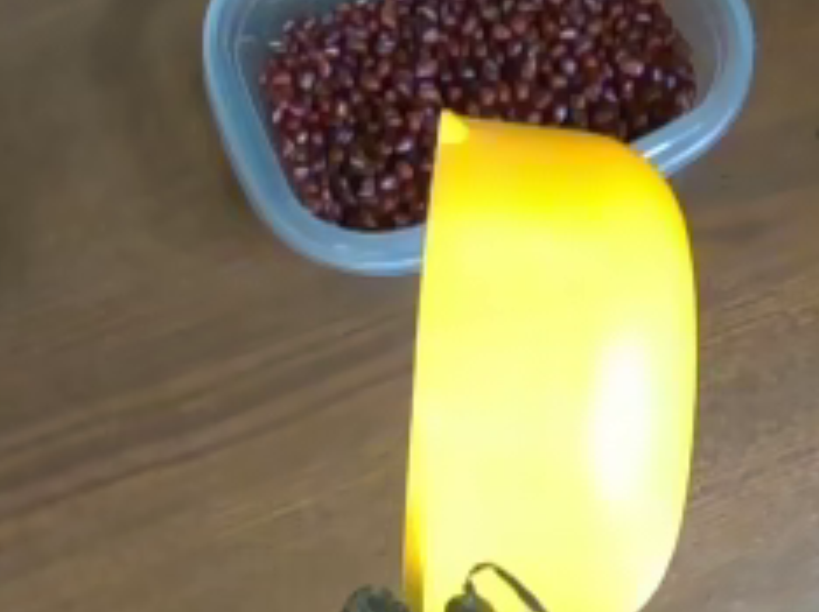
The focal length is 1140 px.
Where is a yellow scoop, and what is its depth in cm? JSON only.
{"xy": [554, 396], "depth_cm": 10.3}
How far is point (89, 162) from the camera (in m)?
0.412
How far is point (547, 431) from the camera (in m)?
0.103
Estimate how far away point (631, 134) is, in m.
0.365
